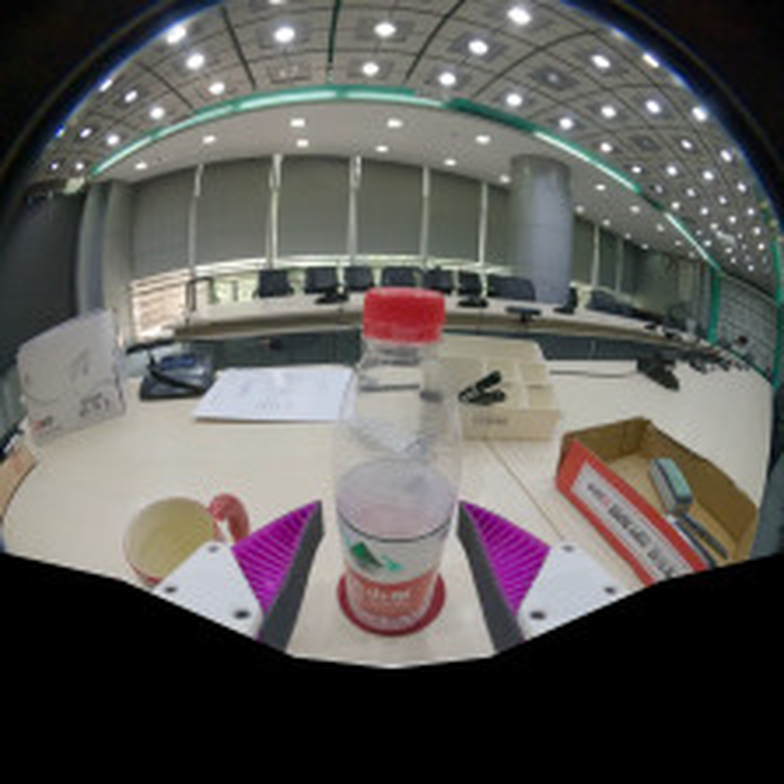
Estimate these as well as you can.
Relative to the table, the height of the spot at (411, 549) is 11.6 centimeters.
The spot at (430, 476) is 15.8 centimeters above the table.
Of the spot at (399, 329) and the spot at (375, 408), the spot at (399, 329) is higher.
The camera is 23.8 centimeters above the table.
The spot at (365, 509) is 14.0 centimeters above the table.
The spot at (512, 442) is 0.0 centimeters above the table.
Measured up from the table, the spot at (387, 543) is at 12.1 centimeters.
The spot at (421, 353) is 20.7 centimeters above the table.
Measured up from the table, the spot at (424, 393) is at 19.2 centimeters.
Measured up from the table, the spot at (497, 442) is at 0.0 centimeters.
